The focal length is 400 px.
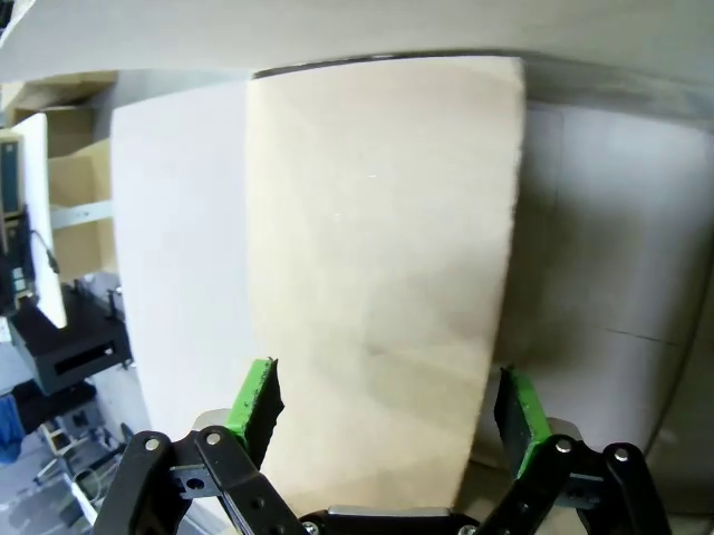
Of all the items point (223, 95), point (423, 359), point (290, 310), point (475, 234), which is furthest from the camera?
point (223, 95)

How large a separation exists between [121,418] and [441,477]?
11.260 ft

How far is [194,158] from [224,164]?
1.78 inches

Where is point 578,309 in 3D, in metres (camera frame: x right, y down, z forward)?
(0.127, 0.020, 0.208)

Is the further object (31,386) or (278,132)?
(31,386)

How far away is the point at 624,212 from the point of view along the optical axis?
0.598 ft

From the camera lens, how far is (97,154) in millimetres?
1381

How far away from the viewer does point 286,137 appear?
0.15 m

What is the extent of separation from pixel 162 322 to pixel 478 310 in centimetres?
43.0

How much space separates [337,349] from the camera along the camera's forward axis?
0.16m

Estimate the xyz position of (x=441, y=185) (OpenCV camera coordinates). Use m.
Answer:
(0.025, -0.026, 0.116)

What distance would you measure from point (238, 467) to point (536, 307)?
19.2cm

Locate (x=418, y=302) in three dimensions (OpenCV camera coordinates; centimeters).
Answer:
(2.0, 1.0, 13.2)

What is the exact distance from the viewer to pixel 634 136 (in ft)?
0.55

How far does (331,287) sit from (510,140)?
0.09 m

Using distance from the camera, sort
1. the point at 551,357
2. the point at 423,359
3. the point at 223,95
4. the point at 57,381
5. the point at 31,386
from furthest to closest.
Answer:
the point at 31,386, the point at 57,381, the point at 223,95, the point at 551,357, the point at 423,359

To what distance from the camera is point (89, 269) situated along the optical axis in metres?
1.54

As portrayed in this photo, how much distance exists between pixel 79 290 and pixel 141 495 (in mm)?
3035

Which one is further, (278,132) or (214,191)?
(214,191)

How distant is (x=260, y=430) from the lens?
11.6 cm

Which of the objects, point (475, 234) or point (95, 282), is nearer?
point (475, 234)

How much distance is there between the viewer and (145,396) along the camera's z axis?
0.54 meters

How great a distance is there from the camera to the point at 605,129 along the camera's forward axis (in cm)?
17.7
